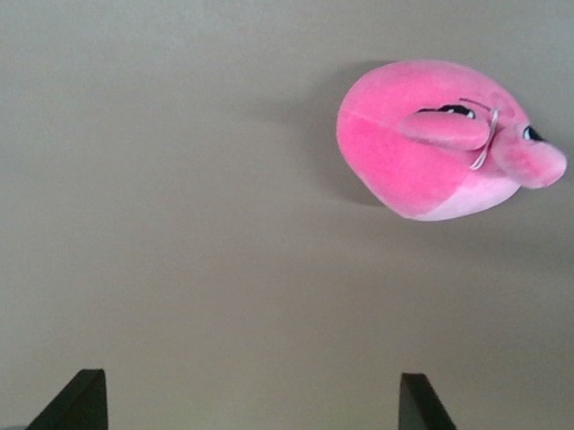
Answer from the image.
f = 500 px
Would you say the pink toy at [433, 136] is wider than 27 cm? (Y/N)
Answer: N
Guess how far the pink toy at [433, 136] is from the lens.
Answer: The pink toy at [433, 136] sits about 36.4 cm away.
